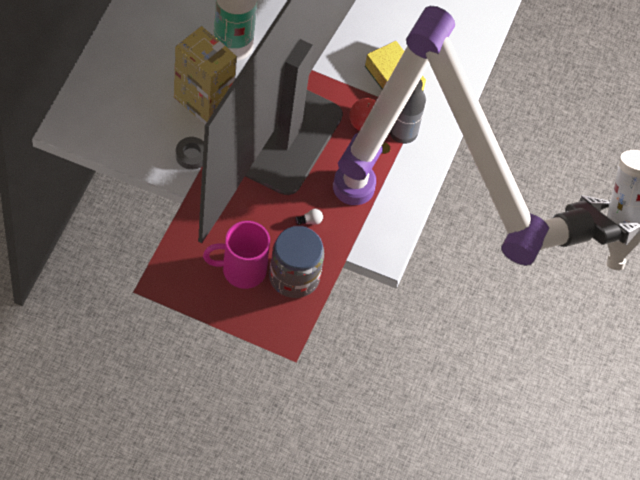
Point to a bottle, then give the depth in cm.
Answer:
(625, 206), 306.7 cm

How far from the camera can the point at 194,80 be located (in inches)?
134.07

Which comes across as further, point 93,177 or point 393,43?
point 93,177

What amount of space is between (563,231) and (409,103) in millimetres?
509

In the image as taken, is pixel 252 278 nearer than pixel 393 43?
Yes

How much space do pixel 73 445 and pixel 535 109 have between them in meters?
1.34

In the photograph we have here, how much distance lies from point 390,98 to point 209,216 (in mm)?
379

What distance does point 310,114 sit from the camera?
351.3 cm

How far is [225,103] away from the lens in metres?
2.99

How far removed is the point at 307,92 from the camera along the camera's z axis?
353.6 cm

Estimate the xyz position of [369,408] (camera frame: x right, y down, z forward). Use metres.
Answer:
(0.105, 0.356, 4.022)

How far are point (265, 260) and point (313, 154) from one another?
0.916ft

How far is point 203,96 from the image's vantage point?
134.69 inches

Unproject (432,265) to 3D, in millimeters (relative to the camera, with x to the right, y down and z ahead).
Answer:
(248, 56, 4201)

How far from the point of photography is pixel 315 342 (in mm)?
4086

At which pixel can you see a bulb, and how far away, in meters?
[309,218], 3.393 meters

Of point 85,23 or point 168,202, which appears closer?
point 85,23

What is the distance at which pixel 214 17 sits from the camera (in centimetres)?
351.3

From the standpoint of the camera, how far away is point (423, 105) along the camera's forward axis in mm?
3419
